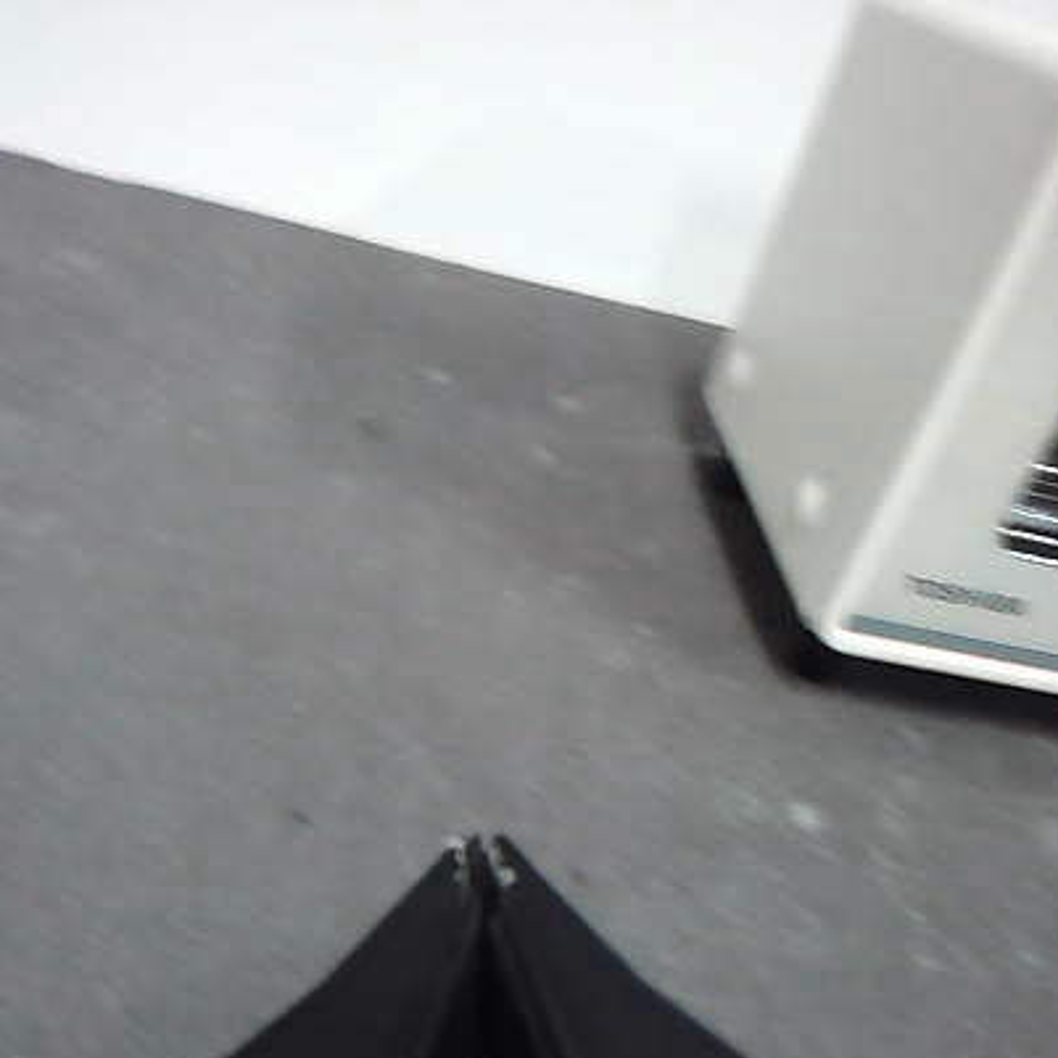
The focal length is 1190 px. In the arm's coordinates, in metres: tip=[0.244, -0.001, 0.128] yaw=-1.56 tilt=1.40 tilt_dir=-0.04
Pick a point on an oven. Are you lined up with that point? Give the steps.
Oven: at (1043, 370)
Going straight down, the gripper lands: below the picture
Error right in the picture ~ 0.159 m
Error up in the picture ~ 0.238 m
Picture right, in the arm's axes = (cos(yaw), sin(yaw)) = (cos(-1.56), sin(-1.56)) = (0.011, -1.000)
Picture up, in the arm's axes = (-sin(yaw), cos(yaw)) = (1.000, 0.011)
Move = error right * picture right + error up * picture up = 0.159 * (0.011, -1.000) + 0.238 * (1.000, 0.011) = (0.240, -0.156) m
Target = tip + move = (0.244, -0.001) + (0.240, -0.156) = (0.484, -0.157) m
Distance to move = sqrt(0.240**2 + (-0.156)**2) = 0.286 m
Lined up (within 0.02 m)? 0.286 >= 0.02, so no
